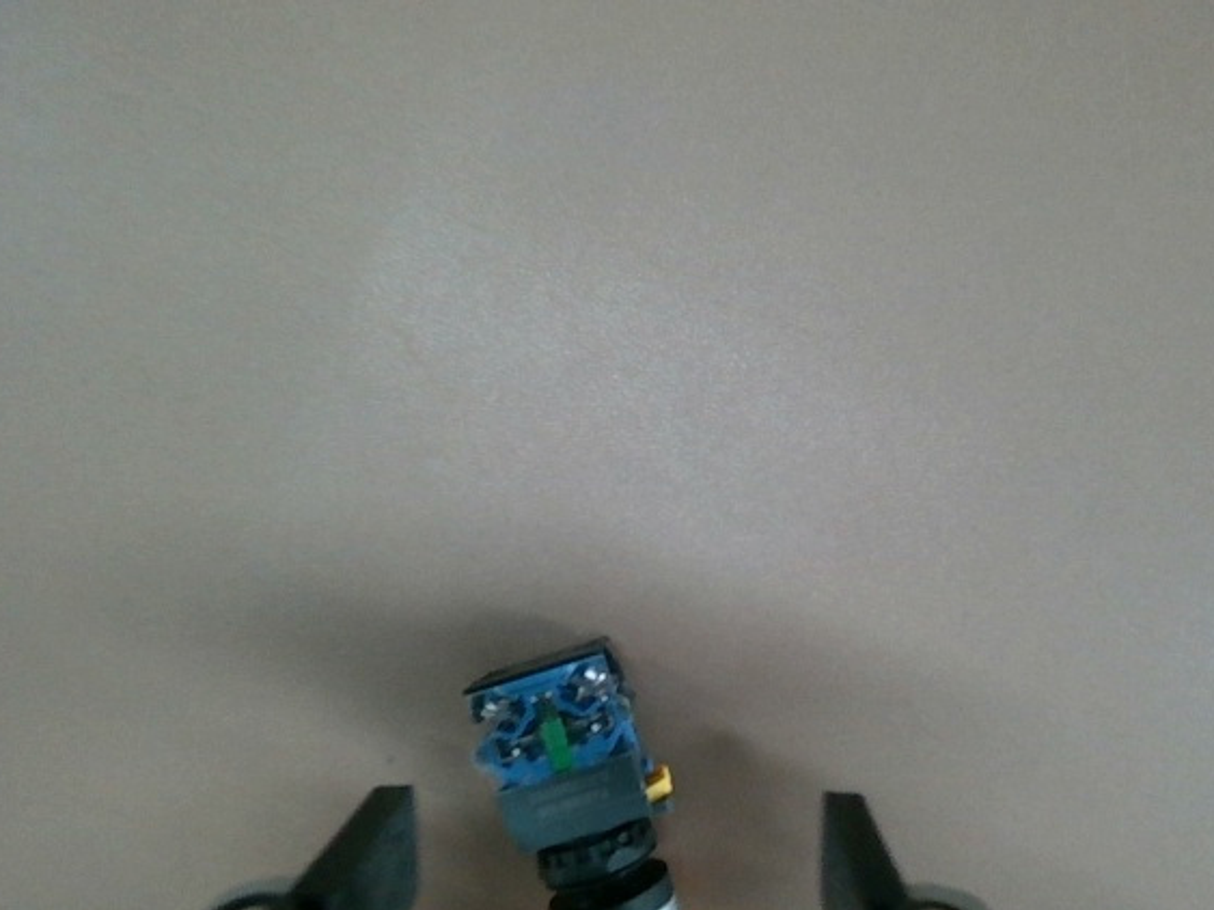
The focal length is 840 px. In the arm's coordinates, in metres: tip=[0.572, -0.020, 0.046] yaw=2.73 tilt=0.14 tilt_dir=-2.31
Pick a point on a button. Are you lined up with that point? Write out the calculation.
Button: pixel (570, 831)
Going straight down, the gripper lands at: (626, 786)
Error right in the image ≈ -0.013 m
Error up in the image ≈ -0.009 m
Image right, in the arm's axes = (cos(yaw), sin(yaw)) = (cos(2.73), sin(2.73)) = (-0.916, 0.400)
Image up, in the arm's axes = (-sin(yaw), cos(yaw)) = (-0.400, -0.916)
Move = error right * image right + error up * image up = -0.013 * (-0.916, 0.400) + (-0.009) * (-0.400, -0.916) = (0.016, 0.003) m
Target = tip + move = (0.572, -0.020) + (0.016, 0.003) = (0.588, -0.017) m
Distance to move = sqrt(0.016^2 + 0.003^2) = 0.016 m
Lined up (within 0.02 m)? 0.016 < 0.02, so yes
